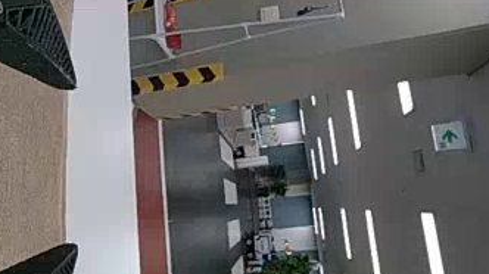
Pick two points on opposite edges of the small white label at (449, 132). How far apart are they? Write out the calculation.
Physical size ≈ 22.4 cm
Edge pixels: (449, 123), (451, 149)
Apparent size = √((451 - 449)² + (149 - 123)²) = 26 px
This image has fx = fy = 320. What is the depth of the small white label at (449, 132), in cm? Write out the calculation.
Depth = focal length × physical size / apparent size = 320 × 22.4 / 26 = 275.7 cm
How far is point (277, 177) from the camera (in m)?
9.945
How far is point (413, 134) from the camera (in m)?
3.708
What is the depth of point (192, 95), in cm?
253.4
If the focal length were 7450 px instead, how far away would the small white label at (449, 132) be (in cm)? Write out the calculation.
Depth = focal length × physical size / apparent size = 7450 × 22.4 / 26 = 6418.5 cm
